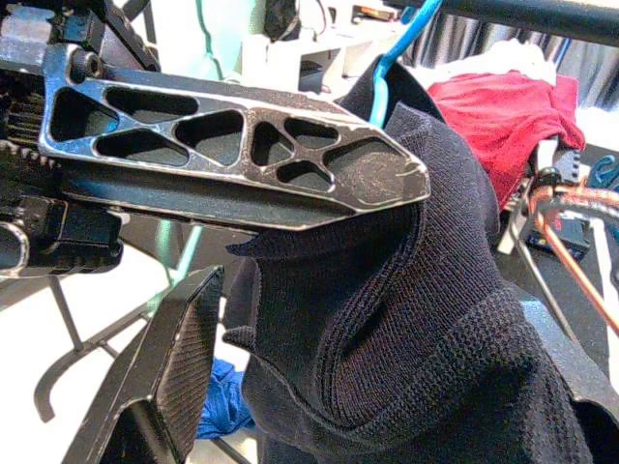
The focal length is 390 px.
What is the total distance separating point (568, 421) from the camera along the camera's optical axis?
0.07 m

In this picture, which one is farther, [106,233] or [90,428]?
[106,233]

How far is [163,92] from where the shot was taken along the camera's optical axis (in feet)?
0.27

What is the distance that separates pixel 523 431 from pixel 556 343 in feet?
0.06

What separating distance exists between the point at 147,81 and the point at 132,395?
6.4 centimetres

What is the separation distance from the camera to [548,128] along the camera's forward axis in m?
0.94

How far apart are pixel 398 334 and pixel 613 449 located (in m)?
0.04

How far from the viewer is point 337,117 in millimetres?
80

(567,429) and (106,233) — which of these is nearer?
(567,429)

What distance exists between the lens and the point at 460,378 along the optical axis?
0.07 metres

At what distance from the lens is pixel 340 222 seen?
0.08 meters

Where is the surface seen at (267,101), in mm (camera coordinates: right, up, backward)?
(-9, 26, -82)

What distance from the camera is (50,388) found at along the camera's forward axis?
2.694ft

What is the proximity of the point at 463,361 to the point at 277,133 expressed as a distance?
5.5cm

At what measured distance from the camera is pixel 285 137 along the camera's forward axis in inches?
3.12

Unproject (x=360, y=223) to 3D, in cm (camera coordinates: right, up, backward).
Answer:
(1.1, 0.0, -8.4)

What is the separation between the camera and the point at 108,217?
97mm

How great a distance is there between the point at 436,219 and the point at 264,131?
41mm

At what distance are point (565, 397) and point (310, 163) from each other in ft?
0.20

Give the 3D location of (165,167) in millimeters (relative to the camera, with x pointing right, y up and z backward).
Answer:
(-29, 12, -80)
